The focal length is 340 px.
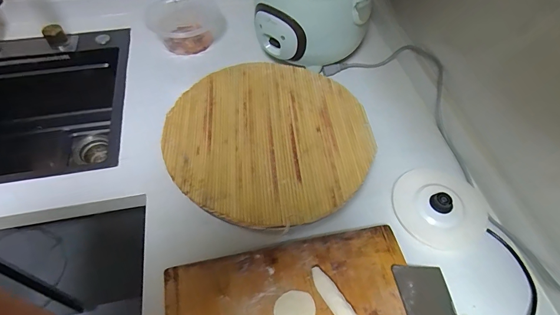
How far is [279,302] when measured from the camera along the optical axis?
1.573 feet

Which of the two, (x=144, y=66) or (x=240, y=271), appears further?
(x=144, y=66)

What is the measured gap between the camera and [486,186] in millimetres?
601

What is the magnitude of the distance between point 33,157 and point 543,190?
117.1 centimetres

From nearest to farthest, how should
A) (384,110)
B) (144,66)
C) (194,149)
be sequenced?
(194,149) → (384,110) → (144,66)

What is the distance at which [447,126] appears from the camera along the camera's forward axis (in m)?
0.671

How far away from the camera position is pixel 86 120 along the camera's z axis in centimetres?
98.2

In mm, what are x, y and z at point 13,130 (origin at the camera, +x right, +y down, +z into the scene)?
(-714, -74, 917)

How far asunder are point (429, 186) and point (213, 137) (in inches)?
14.99

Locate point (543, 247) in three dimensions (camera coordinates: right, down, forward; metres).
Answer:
(0.406, 0.138, 0.525)

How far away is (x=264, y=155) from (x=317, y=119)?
0.381 ft

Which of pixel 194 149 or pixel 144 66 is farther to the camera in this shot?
pixel 144 66

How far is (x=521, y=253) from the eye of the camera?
534 mm

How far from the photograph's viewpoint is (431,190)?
59.5 cm

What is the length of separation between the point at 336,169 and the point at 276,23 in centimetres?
35.0

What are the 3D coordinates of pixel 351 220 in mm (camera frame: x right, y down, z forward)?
(120, 106, 574)

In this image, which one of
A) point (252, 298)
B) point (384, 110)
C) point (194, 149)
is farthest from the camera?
point (384, 110)

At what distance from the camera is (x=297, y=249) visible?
0.520m

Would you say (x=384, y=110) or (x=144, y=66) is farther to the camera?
(x=144, y=66)

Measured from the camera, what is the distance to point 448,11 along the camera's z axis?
0.796 metres

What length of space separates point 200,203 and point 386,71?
547 millimetres

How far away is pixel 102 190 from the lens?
608 mm

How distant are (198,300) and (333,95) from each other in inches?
15.58
